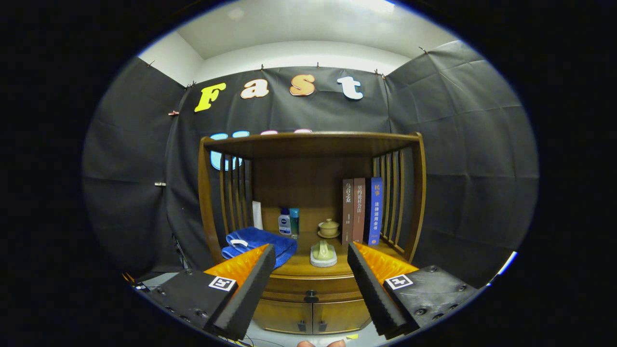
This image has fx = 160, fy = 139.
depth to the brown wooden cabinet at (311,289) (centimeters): 31
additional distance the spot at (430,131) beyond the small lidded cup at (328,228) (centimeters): 17
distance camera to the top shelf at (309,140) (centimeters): 35
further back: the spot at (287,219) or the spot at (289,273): spot at (287,219)
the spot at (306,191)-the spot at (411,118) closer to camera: spot at (306,191)
